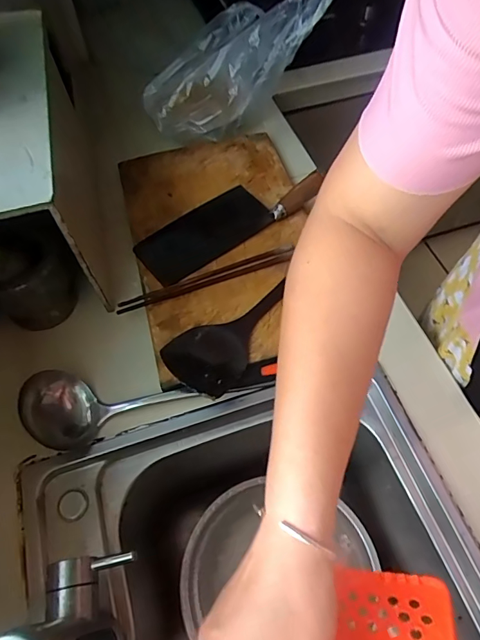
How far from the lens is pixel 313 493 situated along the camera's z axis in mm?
254

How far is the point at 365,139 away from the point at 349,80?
735mm

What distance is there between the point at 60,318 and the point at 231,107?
415 millimetres

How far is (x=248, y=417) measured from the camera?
1.716ft

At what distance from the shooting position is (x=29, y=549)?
1.460 ft

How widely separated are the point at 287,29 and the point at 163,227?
34.0 centimetres

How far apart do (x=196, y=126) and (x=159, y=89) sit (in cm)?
16.5

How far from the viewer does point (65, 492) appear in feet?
1.564

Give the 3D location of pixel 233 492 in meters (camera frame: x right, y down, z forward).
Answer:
(-0.008, 0.238, 0.610)

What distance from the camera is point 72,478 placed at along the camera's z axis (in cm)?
48.2

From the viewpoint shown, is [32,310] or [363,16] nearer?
[32,310]

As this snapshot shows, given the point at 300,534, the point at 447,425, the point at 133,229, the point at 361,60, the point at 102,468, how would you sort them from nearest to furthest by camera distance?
the point at 300,534 → the point at 102,468 → the point at 447,425 → the point at 133,229 → the point at 361,60

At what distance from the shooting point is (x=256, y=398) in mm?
520

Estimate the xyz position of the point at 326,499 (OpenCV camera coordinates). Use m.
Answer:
(0.050, 0.103, 0.253)

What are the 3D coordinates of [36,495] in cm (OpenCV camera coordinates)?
(-21.4, 18.4, 46.4)

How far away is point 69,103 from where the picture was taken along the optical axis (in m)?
0.686

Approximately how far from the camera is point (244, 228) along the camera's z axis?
63.2 cm

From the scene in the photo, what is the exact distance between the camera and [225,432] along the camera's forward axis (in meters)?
0.520

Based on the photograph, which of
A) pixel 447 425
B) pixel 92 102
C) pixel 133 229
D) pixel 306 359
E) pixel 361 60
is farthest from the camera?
pixel 361 60

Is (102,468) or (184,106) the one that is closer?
(102,468)

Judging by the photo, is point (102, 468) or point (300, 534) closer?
point (300, 534)

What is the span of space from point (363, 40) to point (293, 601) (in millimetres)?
1038

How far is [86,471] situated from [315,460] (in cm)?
32.4
